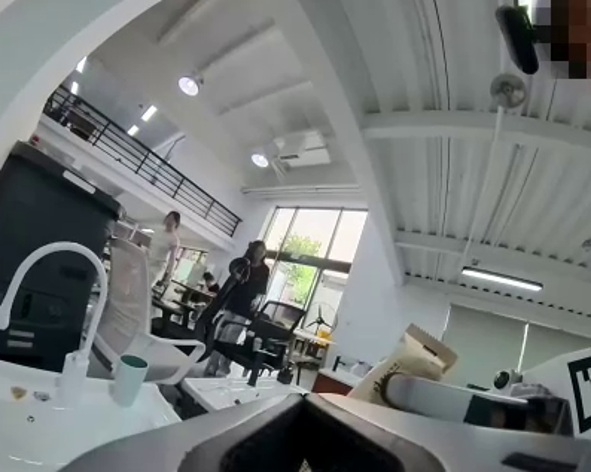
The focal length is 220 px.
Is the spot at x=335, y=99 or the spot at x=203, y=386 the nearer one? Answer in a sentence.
The spot at x=335, y=99 and the spot at x=203, y=386 differ in depth, and the closer of them is the spot at x=203, y=386.
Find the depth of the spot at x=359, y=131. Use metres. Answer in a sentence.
The range from the camera to the spot at x=359, y=131 is 1.69 metres.
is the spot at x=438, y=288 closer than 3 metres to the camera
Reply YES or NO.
NO.
